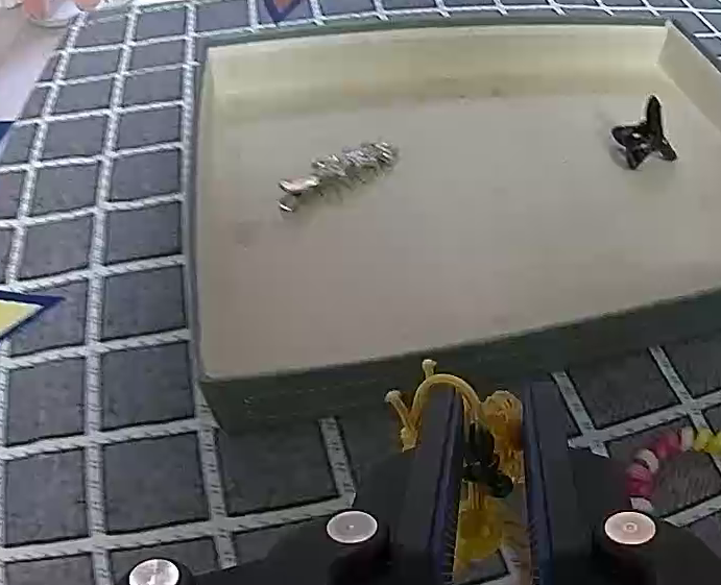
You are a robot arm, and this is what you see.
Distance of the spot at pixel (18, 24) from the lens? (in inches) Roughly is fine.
61 inches.
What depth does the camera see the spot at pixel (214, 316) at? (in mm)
231 millimetres.
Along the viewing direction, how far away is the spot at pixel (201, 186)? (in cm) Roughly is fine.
26 centimetres.
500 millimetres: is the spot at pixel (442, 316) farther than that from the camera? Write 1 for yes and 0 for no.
0
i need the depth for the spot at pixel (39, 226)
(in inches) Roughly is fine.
11 inches.
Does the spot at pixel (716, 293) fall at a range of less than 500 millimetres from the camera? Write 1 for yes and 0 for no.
1
